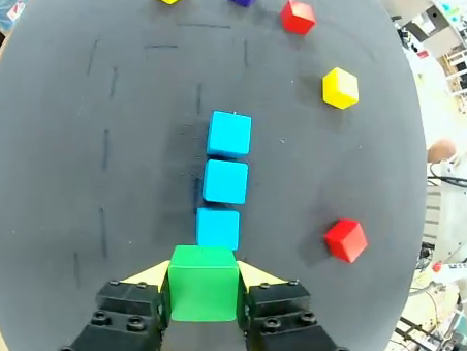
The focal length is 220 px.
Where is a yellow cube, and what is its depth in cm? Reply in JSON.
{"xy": [339, 83], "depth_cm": 16.9}
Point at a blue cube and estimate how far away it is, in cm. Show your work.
Location: (228, 140)
Opposite edges: (227, 157), (232, 114)
Size in the image = √((232 - 227)² + (157 - 114)²) = 43 px
Physical size ≈ 3.4 cm
Depth = focal length · physical size / size in the image = 220 · 3.4 / 43 = 17.4 cm
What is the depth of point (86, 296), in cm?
17.7
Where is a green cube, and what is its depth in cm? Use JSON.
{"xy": [204, 274], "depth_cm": 9.1}
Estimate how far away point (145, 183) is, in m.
0.186
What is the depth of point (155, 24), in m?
0.190
